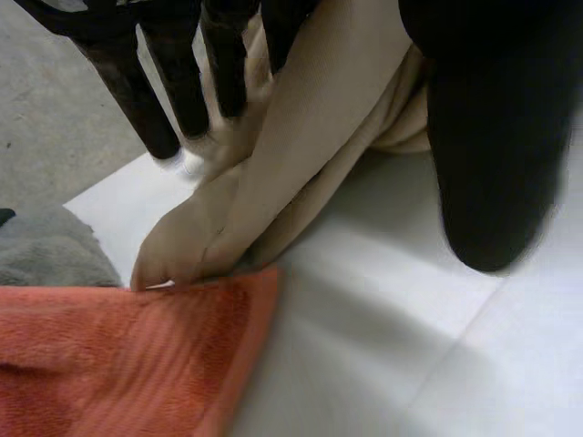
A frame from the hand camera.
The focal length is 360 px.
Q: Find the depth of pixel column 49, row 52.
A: 46.8 centimetres
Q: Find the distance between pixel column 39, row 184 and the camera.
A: 50.0 centimetres
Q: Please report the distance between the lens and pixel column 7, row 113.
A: 46.0 centimetres
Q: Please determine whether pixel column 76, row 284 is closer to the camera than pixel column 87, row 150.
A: Yes
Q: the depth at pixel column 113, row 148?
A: 54.3 centimetres
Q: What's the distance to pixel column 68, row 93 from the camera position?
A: 49.1 centimetres
